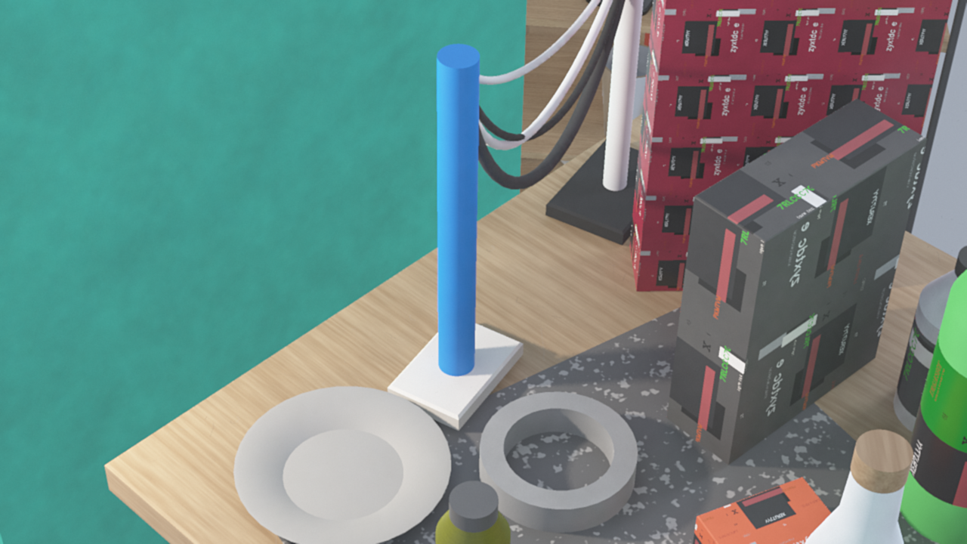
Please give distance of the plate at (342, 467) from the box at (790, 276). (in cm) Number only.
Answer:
33.3
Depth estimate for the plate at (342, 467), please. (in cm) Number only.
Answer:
118.5
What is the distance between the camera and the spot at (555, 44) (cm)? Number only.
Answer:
119.4
